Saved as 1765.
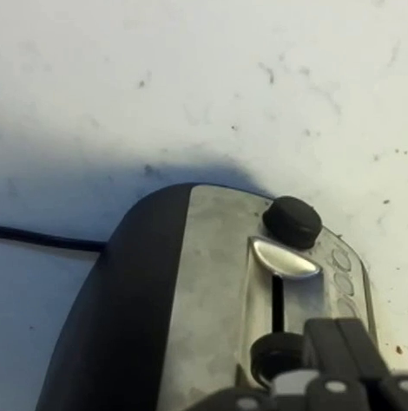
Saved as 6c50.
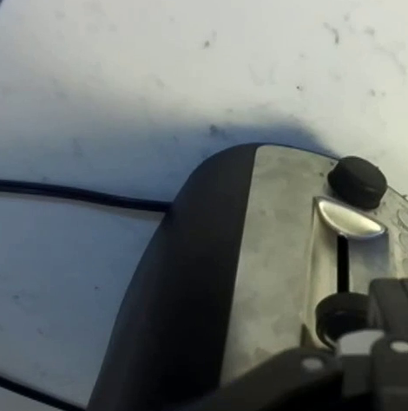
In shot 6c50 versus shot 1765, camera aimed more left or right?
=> left
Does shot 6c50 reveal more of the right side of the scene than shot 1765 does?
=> no
